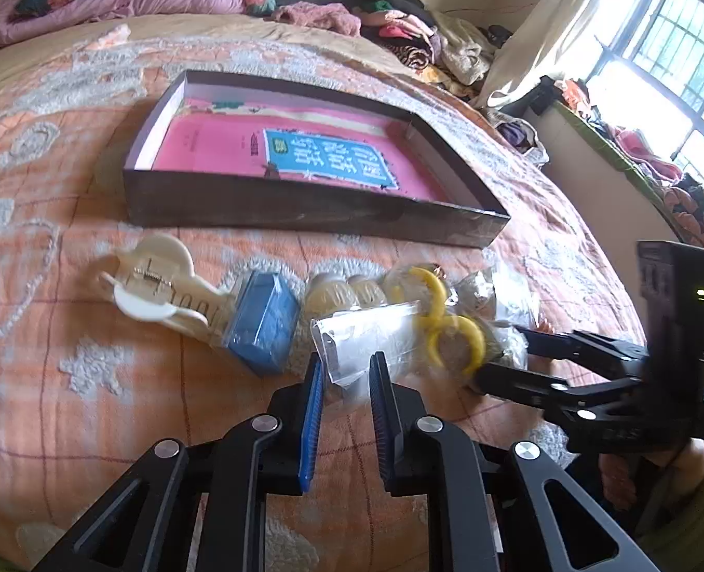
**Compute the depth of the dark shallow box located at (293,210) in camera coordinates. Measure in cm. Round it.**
Maybe 19 cm.

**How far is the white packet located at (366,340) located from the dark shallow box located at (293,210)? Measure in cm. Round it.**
The distance is about 10 cm.

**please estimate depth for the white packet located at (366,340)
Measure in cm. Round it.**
It's 14 cm away.

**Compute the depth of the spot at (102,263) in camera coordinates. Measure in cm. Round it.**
The depth is 13 cm.

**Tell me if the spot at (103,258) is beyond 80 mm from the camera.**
yes

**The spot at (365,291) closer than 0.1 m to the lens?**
no

